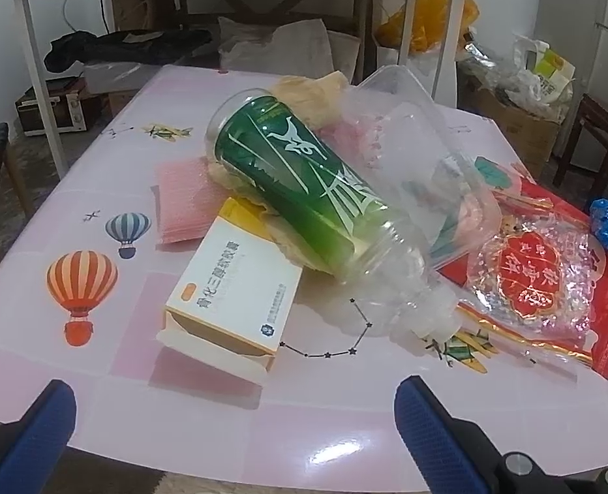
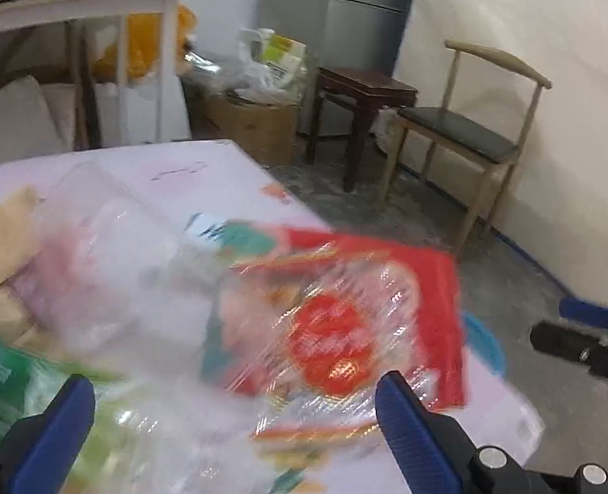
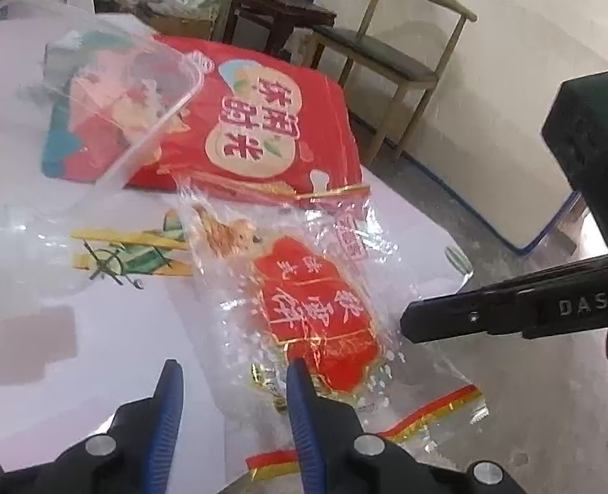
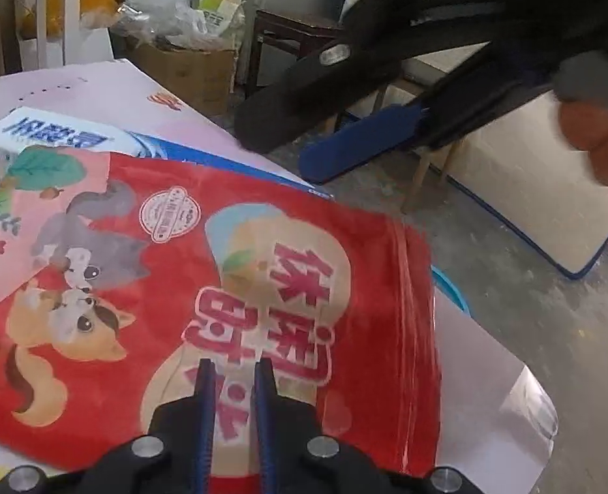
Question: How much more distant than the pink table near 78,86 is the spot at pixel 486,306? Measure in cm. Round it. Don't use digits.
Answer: sixty-six centimetres

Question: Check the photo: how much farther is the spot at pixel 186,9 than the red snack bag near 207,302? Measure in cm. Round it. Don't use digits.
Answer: one hundred eighteen centimetres

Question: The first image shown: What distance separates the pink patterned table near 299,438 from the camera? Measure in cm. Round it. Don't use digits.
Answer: twenty-two centimetres

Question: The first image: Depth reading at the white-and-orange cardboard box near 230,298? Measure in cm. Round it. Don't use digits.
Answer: twenty-five centimetres

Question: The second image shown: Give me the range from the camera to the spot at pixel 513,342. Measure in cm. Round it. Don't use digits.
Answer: one hundred ten centimetres

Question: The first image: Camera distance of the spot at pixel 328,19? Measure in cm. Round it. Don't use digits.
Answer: one hundred fifty-five centimetres

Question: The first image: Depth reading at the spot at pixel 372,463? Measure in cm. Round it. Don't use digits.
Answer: twenty-one centimetres

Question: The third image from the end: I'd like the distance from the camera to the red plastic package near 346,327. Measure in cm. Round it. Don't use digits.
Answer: thirty centimetres

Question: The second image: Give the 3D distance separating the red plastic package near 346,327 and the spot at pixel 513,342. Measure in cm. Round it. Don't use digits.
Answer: one hundred four centimetres

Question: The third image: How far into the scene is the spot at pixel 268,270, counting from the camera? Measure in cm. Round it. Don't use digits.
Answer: nineteen centimetres

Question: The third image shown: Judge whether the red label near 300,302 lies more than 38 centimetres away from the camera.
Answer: no

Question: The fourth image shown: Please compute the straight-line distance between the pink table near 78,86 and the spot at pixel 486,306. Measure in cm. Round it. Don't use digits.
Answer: one hundred five centimetres

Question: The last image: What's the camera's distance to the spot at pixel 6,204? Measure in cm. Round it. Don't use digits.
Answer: fourteen centimetres

